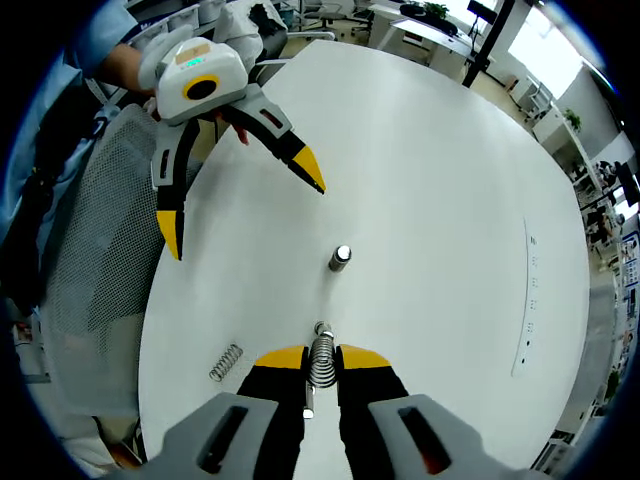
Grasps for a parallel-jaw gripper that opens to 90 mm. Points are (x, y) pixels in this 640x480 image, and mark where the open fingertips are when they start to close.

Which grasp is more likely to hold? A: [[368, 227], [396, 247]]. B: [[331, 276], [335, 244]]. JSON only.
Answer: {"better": "B", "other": "misses"}

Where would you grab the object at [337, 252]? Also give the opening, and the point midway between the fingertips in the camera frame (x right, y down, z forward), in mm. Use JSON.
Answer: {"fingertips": [[323, 250], [354, 271]], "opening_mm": 36, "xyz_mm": [14, 13, 204]}

